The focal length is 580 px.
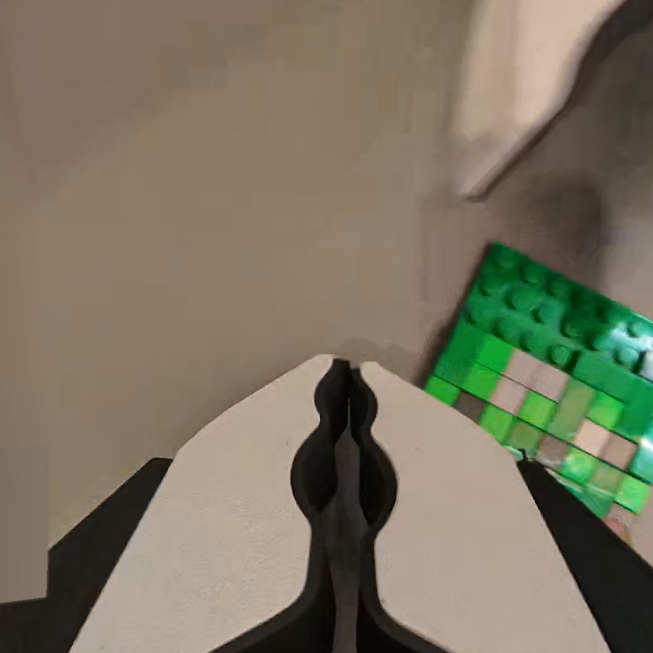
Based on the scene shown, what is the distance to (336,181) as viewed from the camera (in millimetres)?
161

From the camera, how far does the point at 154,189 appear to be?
0.159 m

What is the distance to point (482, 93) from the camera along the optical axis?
11.3 cm

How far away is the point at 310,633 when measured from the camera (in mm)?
66

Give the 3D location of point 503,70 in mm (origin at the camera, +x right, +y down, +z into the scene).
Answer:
(31, -44, 108)

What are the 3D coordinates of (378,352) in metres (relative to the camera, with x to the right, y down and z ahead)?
(0.014, 0.008, 0.153)

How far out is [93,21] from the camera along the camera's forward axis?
0.546ft

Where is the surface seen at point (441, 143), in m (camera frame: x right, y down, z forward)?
(0.032, -0.048, 0.164)

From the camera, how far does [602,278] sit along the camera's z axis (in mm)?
159

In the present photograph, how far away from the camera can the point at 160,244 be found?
156 millimetres

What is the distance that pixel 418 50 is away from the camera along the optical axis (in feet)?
0.552

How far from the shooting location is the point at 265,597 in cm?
6.8
